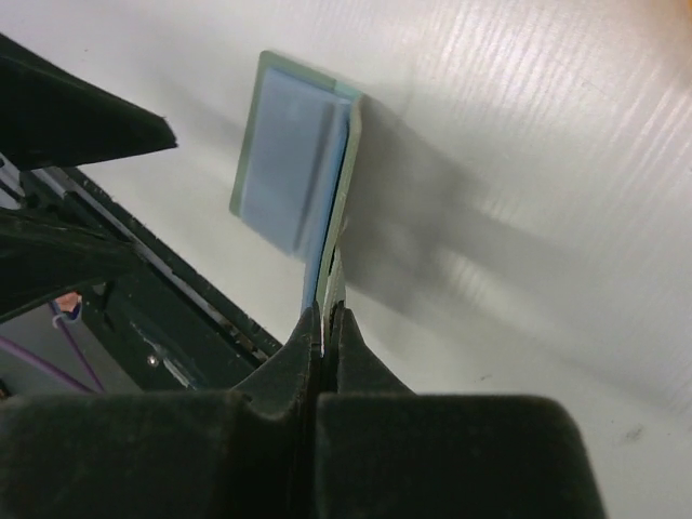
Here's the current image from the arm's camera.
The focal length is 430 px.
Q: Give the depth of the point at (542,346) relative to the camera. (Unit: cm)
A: I'd say 19 centimeters.
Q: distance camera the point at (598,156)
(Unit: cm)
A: 16 centimeters.
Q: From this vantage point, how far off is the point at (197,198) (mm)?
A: I'd estimate 308 millimeters.
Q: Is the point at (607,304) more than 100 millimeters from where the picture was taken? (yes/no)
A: Yes.
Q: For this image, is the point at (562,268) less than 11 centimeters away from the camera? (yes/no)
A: No.
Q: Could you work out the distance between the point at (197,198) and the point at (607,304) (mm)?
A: I get 263 millimeters.
